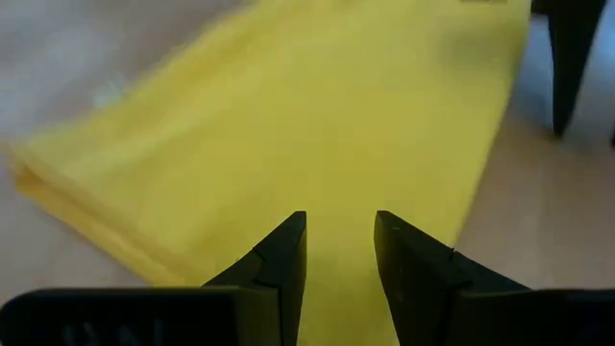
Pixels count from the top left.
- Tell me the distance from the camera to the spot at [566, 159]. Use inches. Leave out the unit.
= 7.1
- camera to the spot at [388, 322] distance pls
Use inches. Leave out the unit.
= 4.8
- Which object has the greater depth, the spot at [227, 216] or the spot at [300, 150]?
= spot at [300, 150]
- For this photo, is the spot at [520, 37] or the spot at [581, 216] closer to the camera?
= spot at [581, 216]
